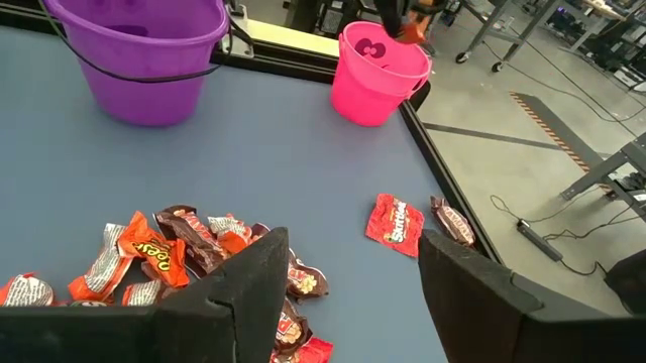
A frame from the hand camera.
<question>Find the depth of the surface at (84, 248).</question>
<answer>around 0.281 metres</answer>
<question>Of the two, the surface at (344, 198) and the surface at (297, 296), which is closest to the camera?</question>
<answer>the surface at (297, 296)</answer>
<question>i need the depth for the surface at (507, 63)</question>
<answer>around 3.810 metres</answer>
